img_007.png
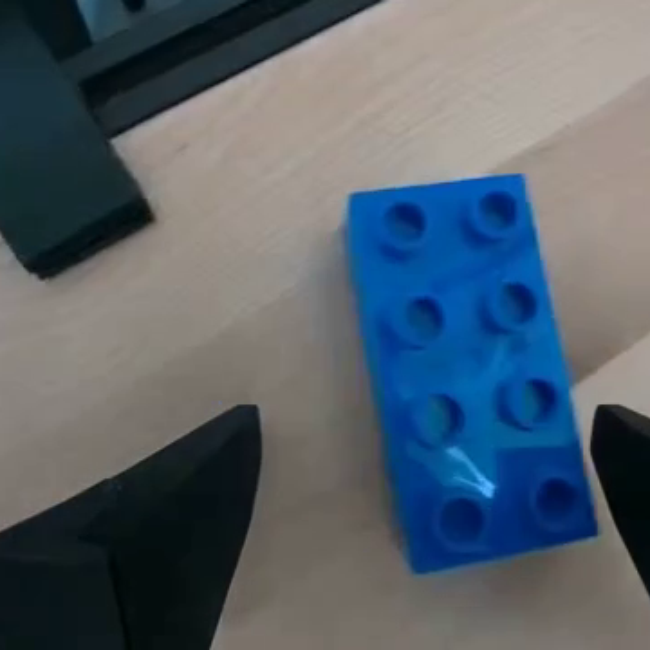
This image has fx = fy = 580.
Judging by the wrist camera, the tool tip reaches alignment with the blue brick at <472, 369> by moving up.
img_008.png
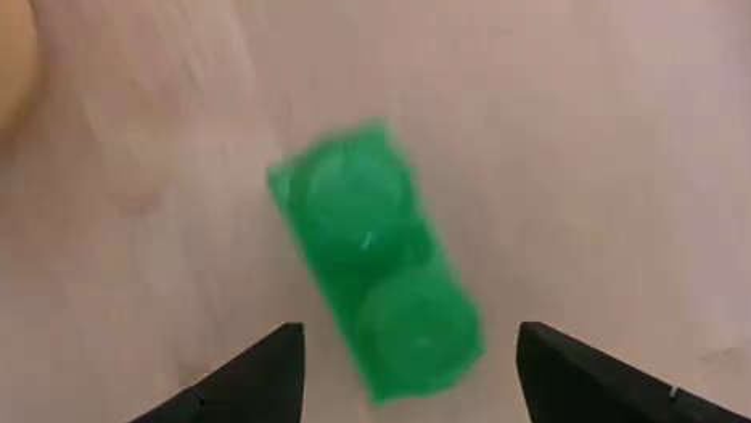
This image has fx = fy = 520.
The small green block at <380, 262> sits 2 cm from the gripper's fingertips.
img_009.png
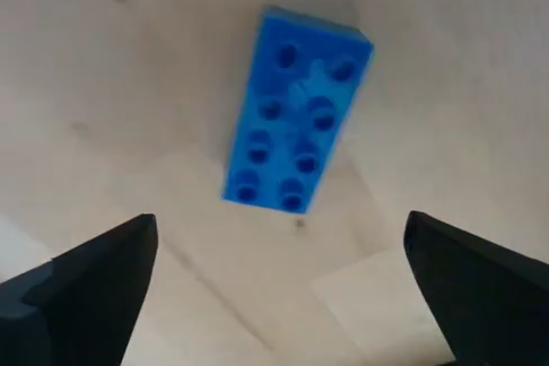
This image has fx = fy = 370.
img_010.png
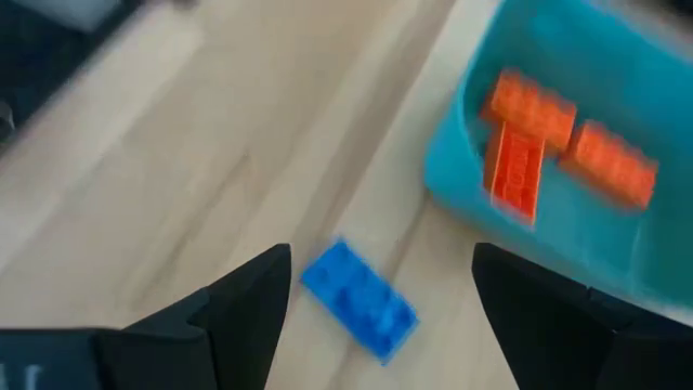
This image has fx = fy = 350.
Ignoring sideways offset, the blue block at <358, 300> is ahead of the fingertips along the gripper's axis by 6 cm.
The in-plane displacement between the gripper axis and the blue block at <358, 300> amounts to 1 cm left and 6 cm down.
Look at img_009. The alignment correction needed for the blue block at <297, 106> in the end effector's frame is 0 cm right and 3 cm up.
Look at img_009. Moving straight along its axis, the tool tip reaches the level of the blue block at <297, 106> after 2 cm.
